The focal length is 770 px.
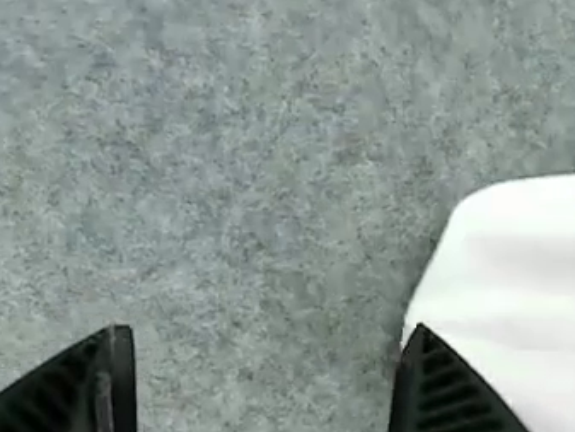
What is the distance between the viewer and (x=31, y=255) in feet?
0.666

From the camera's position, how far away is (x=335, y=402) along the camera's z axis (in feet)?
0.723

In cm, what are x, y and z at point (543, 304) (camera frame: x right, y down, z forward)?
(5.9, 2.1, 19.3)

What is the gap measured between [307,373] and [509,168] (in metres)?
0.076

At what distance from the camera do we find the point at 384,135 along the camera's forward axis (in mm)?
207

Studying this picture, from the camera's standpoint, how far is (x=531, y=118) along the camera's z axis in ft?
0.692

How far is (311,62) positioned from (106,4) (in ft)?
0.178

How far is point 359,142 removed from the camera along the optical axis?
0.207 metres

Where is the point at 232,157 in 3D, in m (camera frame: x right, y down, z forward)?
(-0.014, -0.015, 0.204)

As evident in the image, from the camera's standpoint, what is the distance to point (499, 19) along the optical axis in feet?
0.673

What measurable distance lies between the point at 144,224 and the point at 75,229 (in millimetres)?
19

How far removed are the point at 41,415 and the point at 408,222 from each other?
0.424 ft

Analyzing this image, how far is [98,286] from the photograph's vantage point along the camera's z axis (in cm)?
20.7

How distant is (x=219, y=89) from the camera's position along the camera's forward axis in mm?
200

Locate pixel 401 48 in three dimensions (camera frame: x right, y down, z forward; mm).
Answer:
(28, -42, 204)

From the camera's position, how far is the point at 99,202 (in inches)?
7.96

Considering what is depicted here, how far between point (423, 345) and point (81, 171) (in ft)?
0.357

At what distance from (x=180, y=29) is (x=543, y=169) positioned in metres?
0.100
